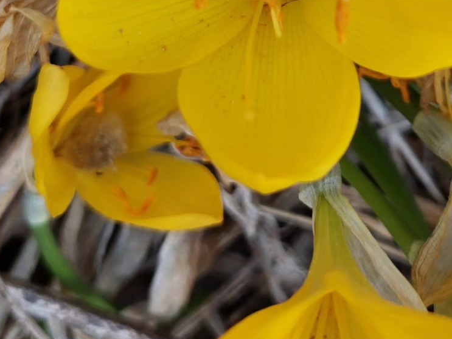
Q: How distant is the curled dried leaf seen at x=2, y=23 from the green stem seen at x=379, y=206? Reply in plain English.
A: About 6.2 cm apart.
